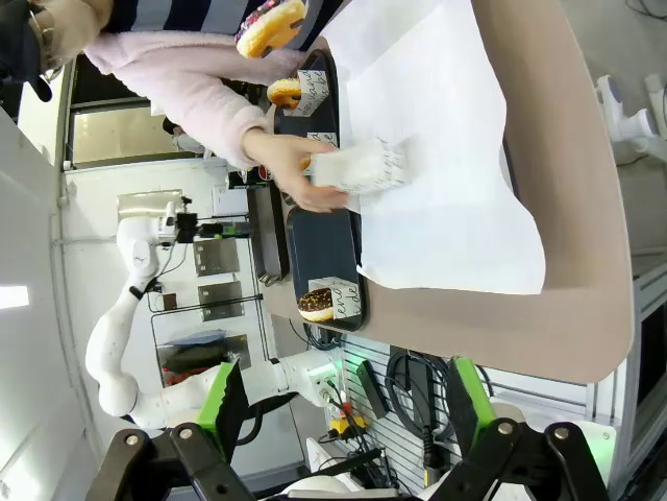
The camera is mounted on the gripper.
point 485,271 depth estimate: 33.0 cm
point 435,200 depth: 37.9 cm
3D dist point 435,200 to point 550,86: 16.6 cm
